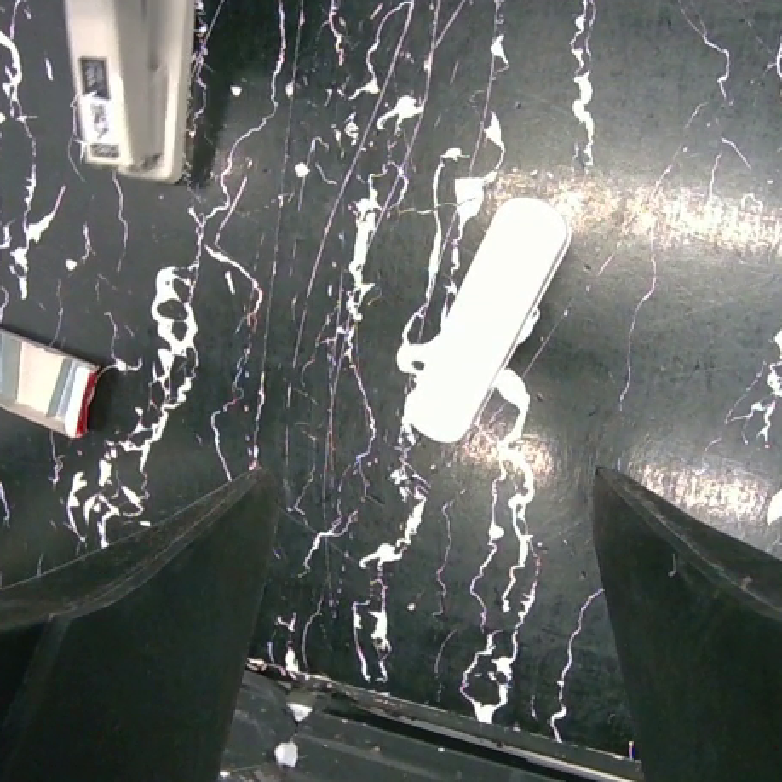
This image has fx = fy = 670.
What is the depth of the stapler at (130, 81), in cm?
27.0
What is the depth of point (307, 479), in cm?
33.6
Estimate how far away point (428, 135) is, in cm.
29.7
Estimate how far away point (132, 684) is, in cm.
8.0
